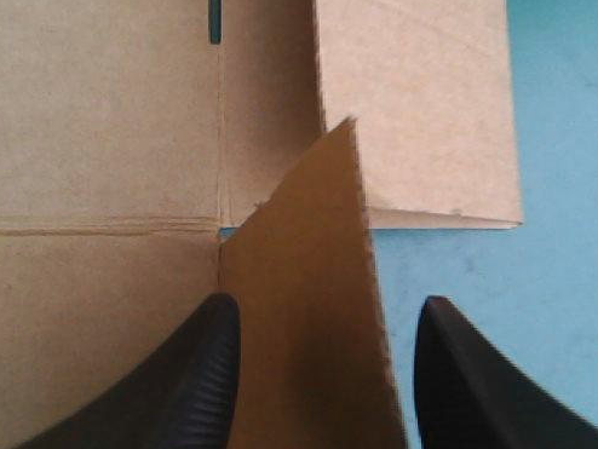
(1) please estimate depth for the box located at (81,99)
A) 7 inches B) 12 inches
Solution: A
(2) Quick one: depth of the spot at (334,369)?
A) 4 inches B) 7 inches
Solution: A
(3) Find the real distance, not the image one, between the box located at (81,99) and the spot at (363,298).
A) 5 inches B) 2 inches
Solution: A
(4) Depth reading at the spot at (310,305)?
A) 5 inches B) 8 inches
Solution: A
(5) What's the depth of the spot at (519,395) in this frame?
A) 2 inches B) 3 inches
Solution: B
